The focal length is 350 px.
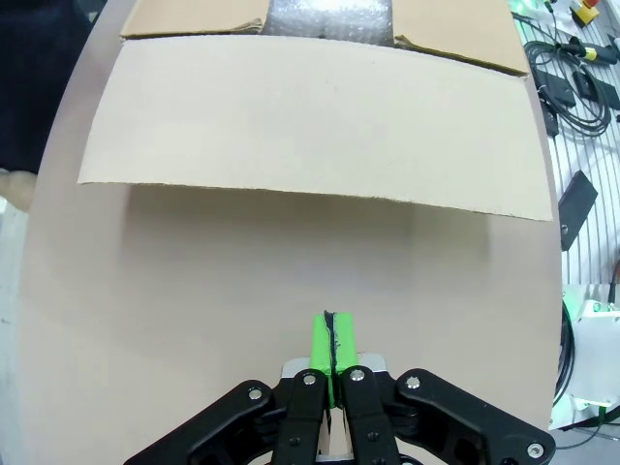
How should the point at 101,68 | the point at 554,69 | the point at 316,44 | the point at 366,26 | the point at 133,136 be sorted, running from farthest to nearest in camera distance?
1. the point at 554,69
2. the point at 101,68
3. the point at 366,26
4. the point at 316,44
5. the point at 133,136

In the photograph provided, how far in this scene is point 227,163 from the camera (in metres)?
0.204

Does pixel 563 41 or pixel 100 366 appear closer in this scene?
pixel 100 366

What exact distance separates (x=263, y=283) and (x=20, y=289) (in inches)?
10.84

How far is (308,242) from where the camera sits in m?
0.310

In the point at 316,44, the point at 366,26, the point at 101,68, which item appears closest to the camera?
the point at 316,44

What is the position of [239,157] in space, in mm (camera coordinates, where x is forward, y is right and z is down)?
(205, -41, -47)

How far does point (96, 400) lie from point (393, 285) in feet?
1.012

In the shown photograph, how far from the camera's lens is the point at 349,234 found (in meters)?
0.312

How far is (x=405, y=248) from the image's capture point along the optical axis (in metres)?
0.312

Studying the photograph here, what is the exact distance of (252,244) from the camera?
0.308m

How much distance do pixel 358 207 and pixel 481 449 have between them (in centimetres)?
26.0

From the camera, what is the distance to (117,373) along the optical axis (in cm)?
27.9

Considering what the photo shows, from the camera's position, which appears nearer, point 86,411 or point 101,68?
point 86,411

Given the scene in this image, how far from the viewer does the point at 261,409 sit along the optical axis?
0.094m

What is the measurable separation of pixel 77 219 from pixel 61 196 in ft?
0.123

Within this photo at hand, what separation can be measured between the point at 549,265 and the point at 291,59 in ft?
1.069

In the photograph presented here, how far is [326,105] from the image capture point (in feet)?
0.710

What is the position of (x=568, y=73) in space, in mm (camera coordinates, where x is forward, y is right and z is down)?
(543, 559, -350)

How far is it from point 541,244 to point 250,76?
1.072ft

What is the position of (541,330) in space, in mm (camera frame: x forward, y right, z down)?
(300, 244, 99)

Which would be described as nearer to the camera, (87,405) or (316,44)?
(316,44)

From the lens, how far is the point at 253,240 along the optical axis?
30.8cm
